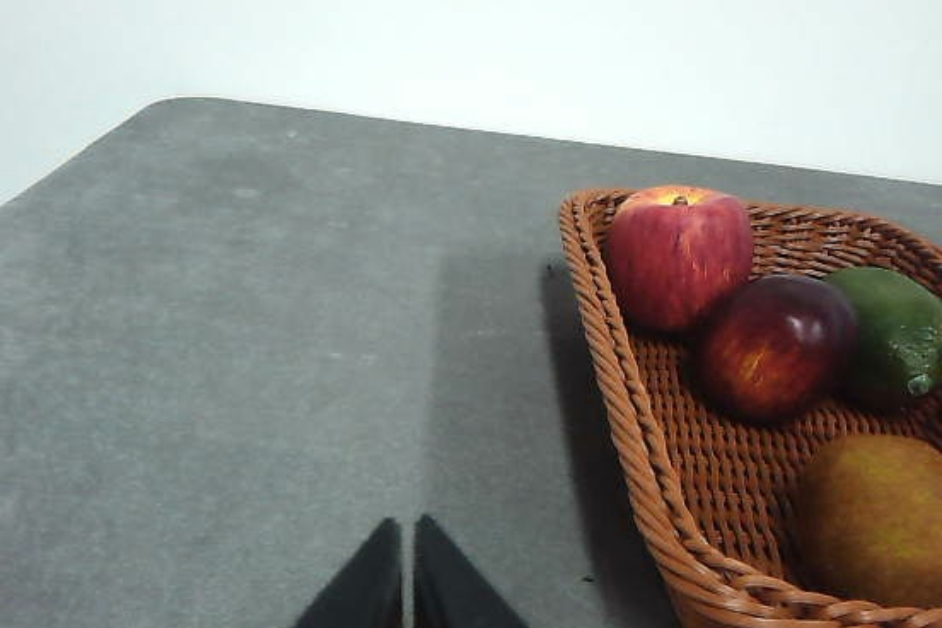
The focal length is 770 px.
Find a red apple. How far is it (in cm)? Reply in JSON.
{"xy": [681, 255], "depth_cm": 35.8}
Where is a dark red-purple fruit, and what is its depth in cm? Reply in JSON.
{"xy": [775, 345], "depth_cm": 31.2}
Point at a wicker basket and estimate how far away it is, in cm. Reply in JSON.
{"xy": [652, 509], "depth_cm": 21.6}
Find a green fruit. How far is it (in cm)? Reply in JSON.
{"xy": [895, 333], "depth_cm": 33.2}
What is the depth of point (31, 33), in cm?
67.5
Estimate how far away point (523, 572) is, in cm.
27.0
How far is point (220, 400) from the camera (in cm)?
33.7
